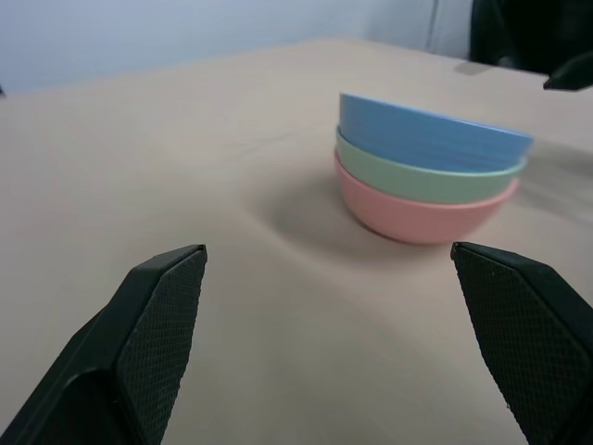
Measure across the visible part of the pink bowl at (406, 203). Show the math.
True size ≈ 10.3 cm
Endpoints: (343, 195), (491, 215)
Apparent size = sqrt((491 - 343)^2 + (215 - 195)^2) = 149 px
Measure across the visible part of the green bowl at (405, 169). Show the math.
True size ≈ 11.3 cm
Endpoints: (340, 160), (509, 185)
Apparent size = sqrt((509 - 340)^2 + (185 - 160)^2) = 171 px
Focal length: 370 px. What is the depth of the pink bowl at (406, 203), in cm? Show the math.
Depth = focal length * true size / apparent size = 370 * 10.3 / 149 = 25.6 cm
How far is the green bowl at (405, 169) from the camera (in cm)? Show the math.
Depth = focal length * true size / apparent size = 370 * 11.3 / 171 = 24.5 cm
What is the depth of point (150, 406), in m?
0.065
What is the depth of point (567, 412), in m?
0.061
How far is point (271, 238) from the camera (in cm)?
28.7
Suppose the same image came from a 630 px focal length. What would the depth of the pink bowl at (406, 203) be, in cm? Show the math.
Depth = focal length * true size / apparent size = 630 * 10.3 / 149 = 43.6 cm
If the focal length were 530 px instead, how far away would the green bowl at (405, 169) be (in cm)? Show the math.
Depth = focal length * true size / apparent size = 530 * 11.3 / 171 = 35.0 cm
